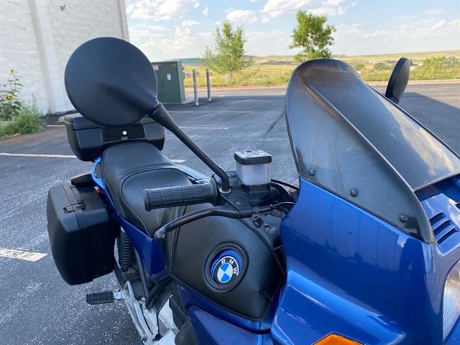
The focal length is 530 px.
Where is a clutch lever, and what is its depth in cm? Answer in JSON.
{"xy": [206, 214], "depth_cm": 80.1}
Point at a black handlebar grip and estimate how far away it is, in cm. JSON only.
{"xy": [180, 195], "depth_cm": 80.9}
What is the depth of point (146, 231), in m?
1.119
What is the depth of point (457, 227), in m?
0.773
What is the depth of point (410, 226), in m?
0.703
